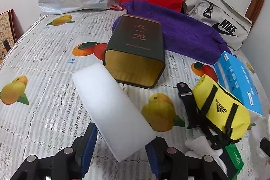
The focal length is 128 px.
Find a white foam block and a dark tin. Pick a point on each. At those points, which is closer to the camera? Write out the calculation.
White foam block: at (109, 109), depth ≈ 8.6 cm
Dark tin: at (136, 55), depth ≈ 14.9 cm
Compare the depths: 8.6 < 14.9
Closer: white foam block
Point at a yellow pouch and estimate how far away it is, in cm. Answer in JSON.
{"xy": [221, 109], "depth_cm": 13.6}
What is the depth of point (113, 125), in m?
0.083
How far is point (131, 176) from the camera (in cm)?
12.8
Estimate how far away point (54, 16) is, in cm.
31.2
